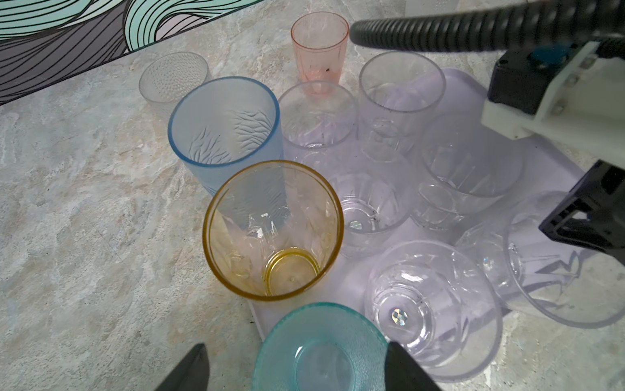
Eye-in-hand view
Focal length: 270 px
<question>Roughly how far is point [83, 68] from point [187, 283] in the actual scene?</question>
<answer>47.4 centimetres</answer>
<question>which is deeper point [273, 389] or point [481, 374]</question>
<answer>point [481, 374]</answer>
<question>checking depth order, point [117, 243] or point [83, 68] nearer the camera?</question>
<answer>point [117, 243]</answer>
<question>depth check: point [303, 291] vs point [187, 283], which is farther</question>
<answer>point [187, 283]</answer>
